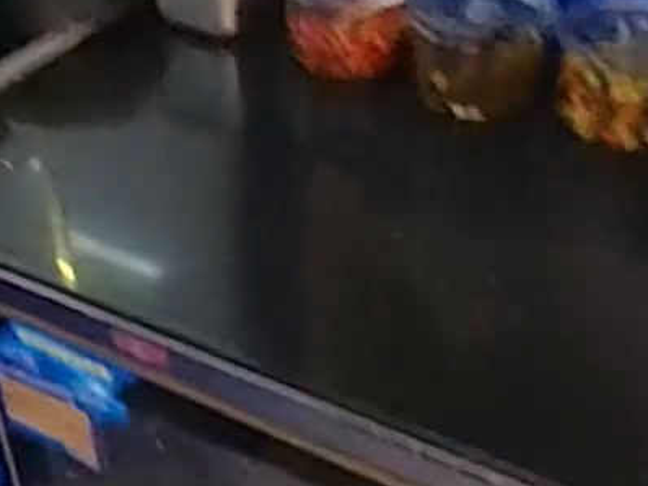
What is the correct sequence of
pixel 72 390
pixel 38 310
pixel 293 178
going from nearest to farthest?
pixel 38 310
pixel 72 390
pixel 293 178

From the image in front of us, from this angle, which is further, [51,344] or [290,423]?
[51,344]

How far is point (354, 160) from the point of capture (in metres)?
1.204

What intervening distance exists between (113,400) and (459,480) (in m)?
0.345

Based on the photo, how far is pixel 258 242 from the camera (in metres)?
1.291

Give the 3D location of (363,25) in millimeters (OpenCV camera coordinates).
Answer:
(37, -202, 1018)

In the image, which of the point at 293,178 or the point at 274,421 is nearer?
the point at 274,421

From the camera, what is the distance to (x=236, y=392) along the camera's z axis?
0.855m

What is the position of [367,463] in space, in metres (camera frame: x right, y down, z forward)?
(0.033, 0.170, 0.827)

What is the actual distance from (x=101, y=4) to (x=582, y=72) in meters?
0.473

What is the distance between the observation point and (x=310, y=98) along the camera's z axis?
1195 mm

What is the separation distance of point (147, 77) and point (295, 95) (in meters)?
0.166

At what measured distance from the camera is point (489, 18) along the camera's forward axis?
950 mm

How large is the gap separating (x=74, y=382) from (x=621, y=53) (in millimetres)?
569

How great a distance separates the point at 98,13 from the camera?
1.091 metres

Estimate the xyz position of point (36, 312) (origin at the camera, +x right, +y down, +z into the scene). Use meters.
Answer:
(-0.236, 0.057, 0.892)

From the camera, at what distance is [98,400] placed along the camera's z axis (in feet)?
3.191

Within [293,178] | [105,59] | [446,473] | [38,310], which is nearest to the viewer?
[446,473]

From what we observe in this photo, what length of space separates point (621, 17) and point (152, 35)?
0.461m

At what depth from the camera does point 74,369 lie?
0.964 m

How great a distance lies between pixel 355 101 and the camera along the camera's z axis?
1172 millimetres

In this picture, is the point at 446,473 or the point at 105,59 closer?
the point at 446,473

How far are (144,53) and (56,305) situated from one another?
0.346 metres
